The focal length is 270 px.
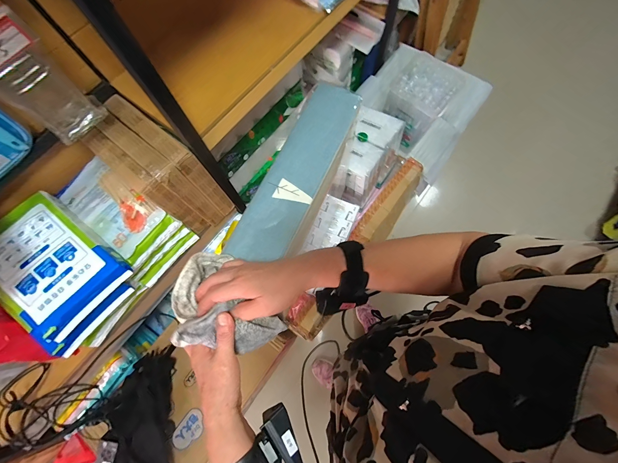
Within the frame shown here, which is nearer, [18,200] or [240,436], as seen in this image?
[240,436]

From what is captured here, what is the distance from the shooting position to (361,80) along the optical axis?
1.332 metres

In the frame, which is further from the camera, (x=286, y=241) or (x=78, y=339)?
(x=78, y=339)

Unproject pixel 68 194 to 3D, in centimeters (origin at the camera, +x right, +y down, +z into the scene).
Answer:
(-64.0, -9.9, 71.8)

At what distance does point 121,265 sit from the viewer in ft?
2.067

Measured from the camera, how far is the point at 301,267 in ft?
1.071

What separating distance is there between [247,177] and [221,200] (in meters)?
0.311

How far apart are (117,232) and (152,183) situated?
20.6cm

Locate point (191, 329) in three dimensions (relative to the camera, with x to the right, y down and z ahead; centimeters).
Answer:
(-13.8, 11.5, 31.6)

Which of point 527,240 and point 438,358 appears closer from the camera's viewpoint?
point 438,358

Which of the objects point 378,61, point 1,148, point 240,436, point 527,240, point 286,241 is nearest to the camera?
point 527,240

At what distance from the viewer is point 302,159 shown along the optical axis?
1.508 ft

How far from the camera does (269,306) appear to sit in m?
0.306

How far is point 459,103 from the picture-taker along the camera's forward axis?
115.3 cm

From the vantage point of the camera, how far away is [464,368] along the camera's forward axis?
211mm

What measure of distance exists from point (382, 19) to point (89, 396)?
1.622 metres

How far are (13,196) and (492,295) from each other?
3.165 feet

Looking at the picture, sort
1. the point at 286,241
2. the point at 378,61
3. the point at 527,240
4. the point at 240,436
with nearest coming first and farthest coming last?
the point at 527,240
the point at 240,436
the point at 286,241
the point at 378,61

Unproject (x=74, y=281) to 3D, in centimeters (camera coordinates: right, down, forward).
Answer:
(-52.2, 11.2, 60.0)

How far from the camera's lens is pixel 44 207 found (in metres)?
0.647

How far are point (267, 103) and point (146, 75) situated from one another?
1.722 ft

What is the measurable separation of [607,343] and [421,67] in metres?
0.985

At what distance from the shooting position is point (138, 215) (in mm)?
695
